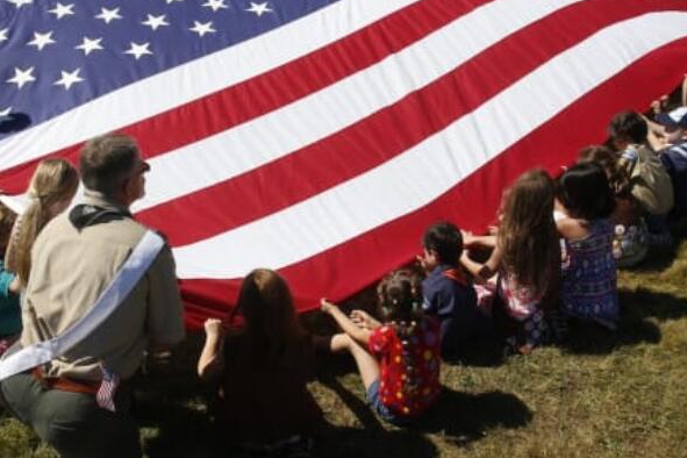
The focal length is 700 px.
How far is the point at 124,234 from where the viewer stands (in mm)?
2443

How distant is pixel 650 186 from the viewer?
4.52 metres

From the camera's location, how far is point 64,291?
2450mm

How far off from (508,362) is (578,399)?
397mm

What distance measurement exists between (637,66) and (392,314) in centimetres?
366

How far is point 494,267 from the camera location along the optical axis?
12.9 feet

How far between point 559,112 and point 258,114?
2.22 meters

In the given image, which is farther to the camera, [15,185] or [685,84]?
[685,84]

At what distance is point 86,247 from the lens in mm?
2434

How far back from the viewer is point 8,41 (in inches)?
191

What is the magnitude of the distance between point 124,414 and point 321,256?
58.2 inches

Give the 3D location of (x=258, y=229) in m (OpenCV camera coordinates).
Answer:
(-0.48, 0.00, 3.90)

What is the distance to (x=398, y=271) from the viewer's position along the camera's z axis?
3.34 meters

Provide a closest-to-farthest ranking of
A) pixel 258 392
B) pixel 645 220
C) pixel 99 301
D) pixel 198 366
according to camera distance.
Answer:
pixel 99 301
pixel 258 392
pixel 198 366
pixel 645 220

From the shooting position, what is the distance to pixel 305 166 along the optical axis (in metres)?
4.30

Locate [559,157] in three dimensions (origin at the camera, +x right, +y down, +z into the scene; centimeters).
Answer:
(150, -51, 494)

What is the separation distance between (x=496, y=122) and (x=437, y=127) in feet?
1.53

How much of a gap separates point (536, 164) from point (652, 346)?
4.60 feet

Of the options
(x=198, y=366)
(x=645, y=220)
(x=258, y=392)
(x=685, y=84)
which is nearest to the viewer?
(x=258, y=392)

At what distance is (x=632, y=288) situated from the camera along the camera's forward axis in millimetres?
4548

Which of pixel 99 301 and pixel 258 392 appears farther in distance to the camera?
pixel 258 392

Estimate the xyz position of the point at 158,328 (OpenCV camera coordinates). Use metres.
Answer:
(-0.70, 0.37, 2.60)
